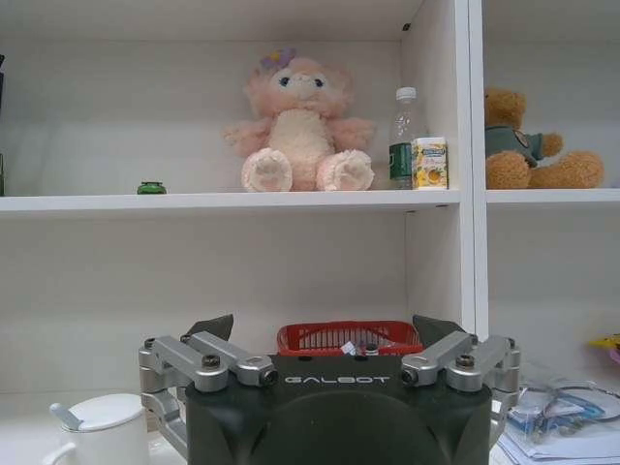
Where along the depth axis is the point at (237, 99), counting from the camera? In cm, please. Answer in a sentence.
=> The camera sees the point at (237, 99) at a depth of 73.2 cm.
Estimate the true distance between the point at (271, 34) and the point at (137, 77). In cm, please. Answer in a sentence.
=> The distance from the point at (271, 34) to the point at (137, 77) is 27.0 cm.
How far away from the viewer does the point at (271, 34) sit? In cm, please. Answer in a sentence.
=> From where the picture was taken, the point at (271, 34) is about 71.1 cm away.
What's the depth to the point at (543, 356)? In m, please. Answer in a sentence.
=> In camera coordinates, the point at (543, 356) has a depth of 0.774 m.
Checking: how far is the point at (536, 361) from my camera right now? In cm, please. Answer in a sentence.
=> The z-distance from the camera to the point at (536, 361) is 77.3 cm.
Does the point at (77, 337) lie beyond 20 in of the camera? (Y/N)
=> Y
